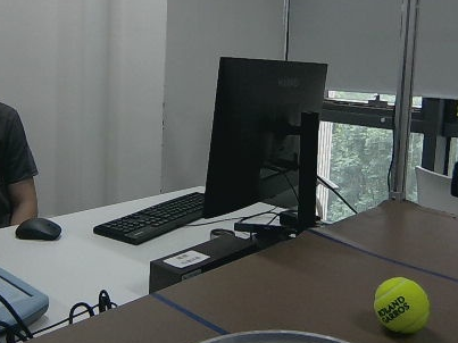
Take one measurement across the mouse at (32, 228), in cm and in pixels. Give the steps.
Actual size ≈ 10.0 cm
Endpoints: (16, 228), (60, 228)
Size in pixels = 60 - 16 = 44 px
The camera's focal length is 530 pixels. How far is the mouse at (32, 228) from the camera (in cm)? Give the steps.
Distance from the camera = focal length · actual size / size in pixels = 530 · 10.0 / 44 = 120.5 cm
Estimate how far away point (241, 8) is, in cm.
273.2
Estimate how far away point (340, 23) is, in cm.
287.7
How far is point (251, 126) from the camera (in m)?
1.086
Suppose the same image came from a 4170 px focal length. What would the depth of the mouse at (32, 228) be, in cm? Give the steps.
Distance from the camera = focal length · actual size / size in pixels = 4170 · 10.0 / 44 = 947.7 cm
